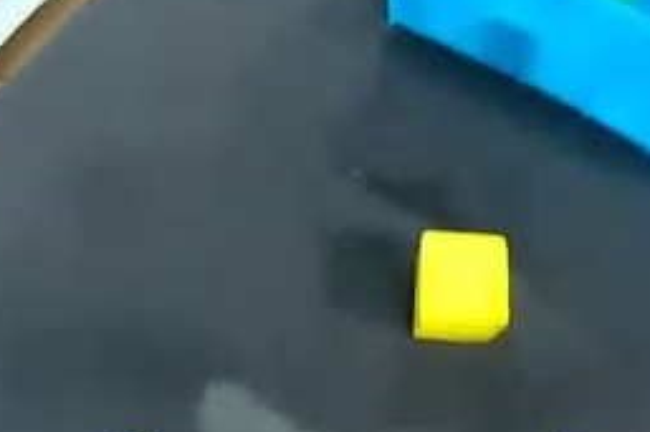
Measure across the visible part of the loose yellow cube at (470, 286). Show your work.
Physical size ≈ 3.2 cm
Opposite edges: (416, 286), (509, 286)
Size in pixels = 509 - 416 = 93 px
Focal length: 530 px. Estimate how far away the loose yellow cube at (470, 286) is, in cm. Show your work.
Distance = focal length × physical size / size in pixels = 530 × 3.2 / 93 = 18.2 cm
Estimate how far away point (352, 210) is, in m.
0.22
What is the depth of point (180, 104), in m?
0.24
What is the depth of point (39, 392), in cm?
19.6
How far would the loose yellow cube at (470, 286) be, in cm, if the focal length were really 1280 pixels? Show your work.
Distance = focal length × physical size / size in pixels = 1280 × 3.2 / 93 = 44.0 cm
